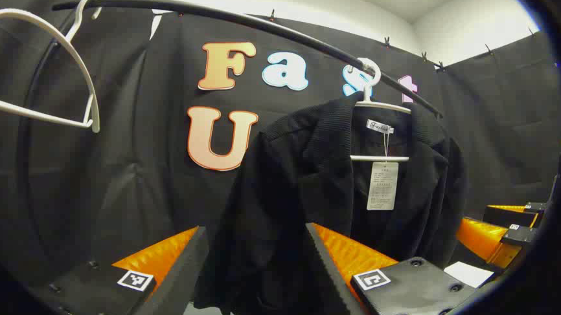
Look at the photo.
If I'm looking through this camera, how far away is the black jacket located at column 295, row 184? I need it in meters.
That's 0.319 meters.
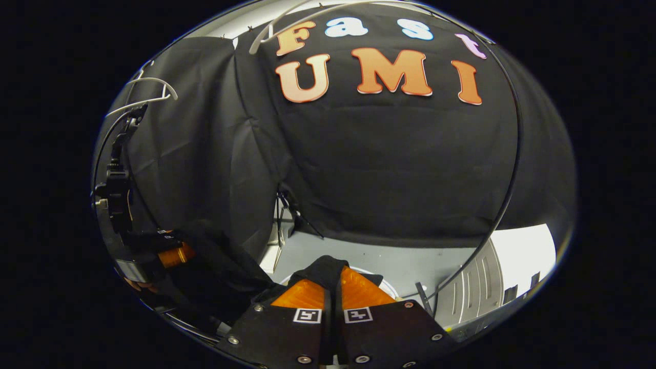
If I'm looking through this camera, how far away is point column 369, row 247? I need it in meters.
That's 1.110 meters.
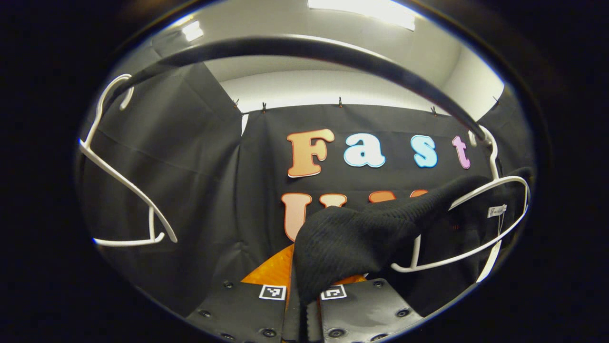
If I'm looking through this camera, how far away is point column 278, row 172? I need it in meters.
That's 0.884 meters.
